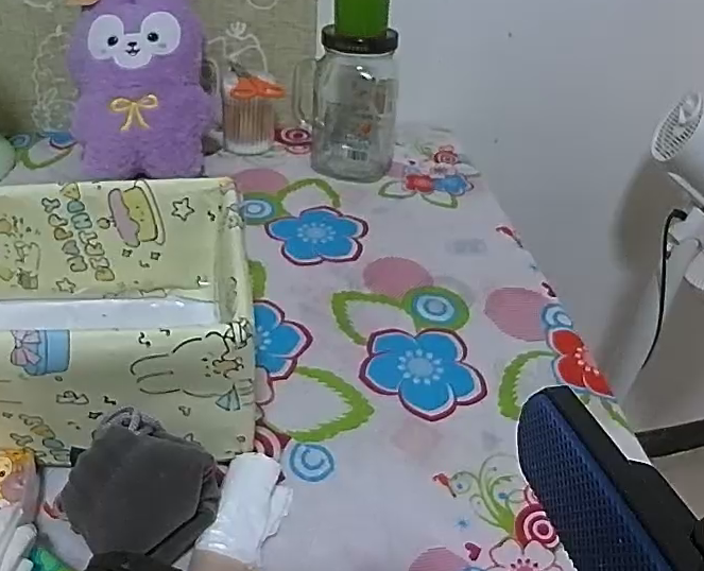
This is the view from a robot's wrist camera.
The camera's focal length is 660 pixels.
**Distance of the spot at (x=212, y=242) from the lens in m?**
0.422 m

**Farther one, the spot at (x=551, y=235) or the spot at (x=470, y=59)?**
the spot at (x=551, y=235)

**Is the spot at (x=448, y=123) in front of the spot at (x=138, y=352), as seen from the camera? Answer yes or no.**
no

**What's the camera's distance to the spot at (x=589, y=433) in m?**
0.101 m

